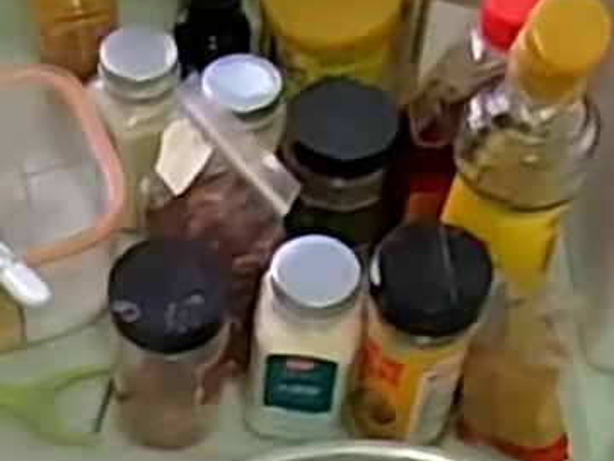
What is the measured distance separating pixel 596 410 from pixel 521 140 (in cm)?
20.0

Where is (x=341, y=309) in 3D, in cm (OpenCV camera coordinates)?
(1.6, 3.8, 64.0)

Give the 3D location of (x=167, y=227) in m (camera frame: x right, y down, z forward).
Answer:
(-0.072, -0.001, 0.680)

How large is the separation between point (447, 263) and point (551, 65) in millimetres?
103

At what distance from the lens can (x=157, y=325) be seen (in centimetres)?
60.5

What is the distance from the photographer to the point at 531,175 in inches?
23.76

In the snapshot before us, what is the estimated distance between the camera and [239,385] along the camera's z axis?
70.5cm

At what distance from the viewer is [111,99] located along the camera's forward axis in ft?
2.370

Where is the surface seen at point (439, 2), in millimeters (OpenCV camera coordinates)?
(67, -117, 710)

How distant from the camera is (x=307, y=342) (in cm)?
64.4

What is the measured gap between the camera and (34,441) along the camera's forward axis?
2.247 ft

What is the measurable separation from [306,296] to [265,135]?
11.8 cm

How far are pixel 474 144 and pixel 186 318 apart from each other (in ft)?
0.496

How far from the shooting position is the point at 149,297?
0.608 meters

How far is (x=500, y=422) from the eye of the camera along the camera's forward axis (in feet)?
2.207

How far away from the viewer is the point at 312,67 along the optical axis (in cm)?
74.1

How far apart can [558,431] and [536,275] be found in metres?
0.085

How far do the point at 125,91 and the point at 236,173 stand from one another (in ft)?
0.313
